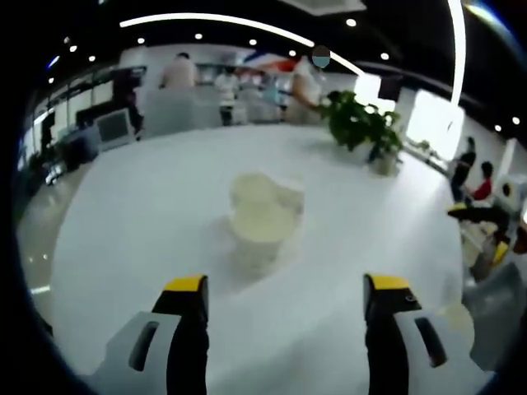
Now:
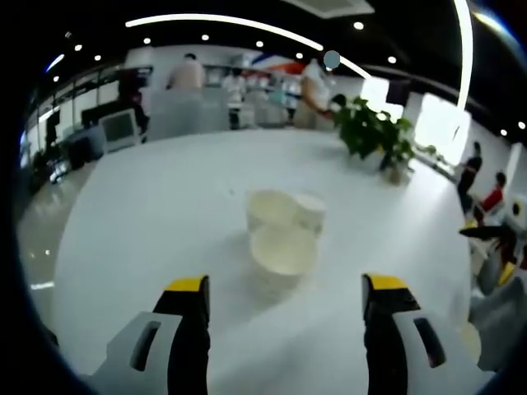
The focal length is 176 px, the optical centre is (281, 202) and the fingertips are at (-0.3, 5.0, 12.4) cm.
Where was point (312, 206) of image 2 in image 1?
[291, 187]
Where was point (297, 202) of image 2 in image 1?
[277, 185]
